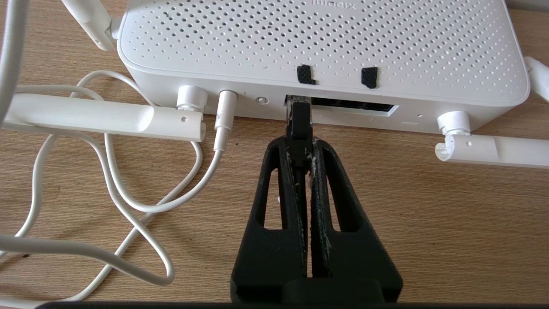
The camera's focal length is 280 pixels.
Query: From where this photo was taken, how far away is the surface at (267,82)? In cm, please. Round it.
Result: 12 centimetres
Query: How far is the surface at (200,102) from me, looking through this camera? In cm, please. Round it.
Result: 13 centimetres
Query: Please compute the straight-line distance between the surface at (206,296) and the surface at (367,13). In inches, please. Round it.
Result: 6 inches
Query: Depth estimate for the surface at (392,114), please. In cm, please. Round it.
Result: 14 centimetres
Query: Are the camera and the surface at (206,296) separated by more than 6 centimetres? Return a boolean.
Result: true
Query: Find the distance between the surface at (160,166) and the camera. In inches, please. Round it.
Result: 6 inches
